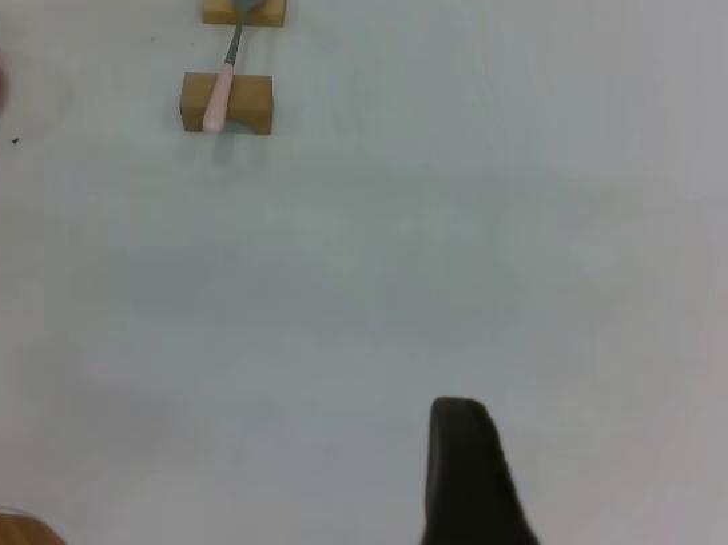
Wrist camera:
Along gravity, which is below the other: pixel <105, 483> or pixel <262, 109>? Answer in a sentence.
It's pixel <105, 483>.

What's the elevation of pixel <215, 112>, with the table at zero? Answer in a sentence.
Its height is 3.6 cm.

